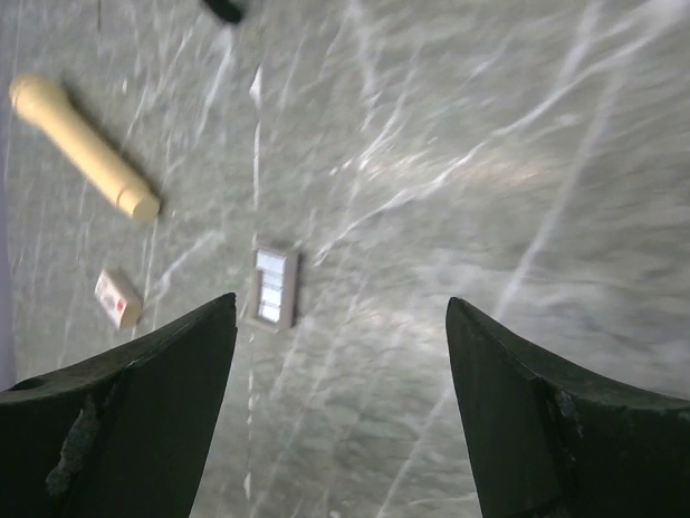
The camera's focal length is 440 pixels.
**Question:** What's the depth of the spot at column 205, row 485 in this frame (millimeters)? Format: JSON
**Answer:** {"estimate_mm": 383}

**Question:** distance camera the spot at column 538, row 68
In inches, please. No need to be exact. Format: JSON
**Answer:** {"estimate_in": 8}

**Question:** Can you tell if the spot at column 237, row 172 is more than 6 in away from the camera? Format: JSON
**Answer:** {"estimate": true}

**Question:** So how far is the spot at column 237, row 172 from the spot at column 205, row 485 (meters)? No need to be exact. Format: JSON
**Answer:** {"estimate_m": 0.27}

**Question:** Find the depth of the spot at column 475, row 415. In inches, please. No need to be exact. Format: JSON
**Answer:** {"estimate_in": 4}

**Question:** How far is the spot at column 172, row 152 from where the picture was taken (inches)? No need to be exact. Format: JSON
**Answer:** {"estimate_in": 14}

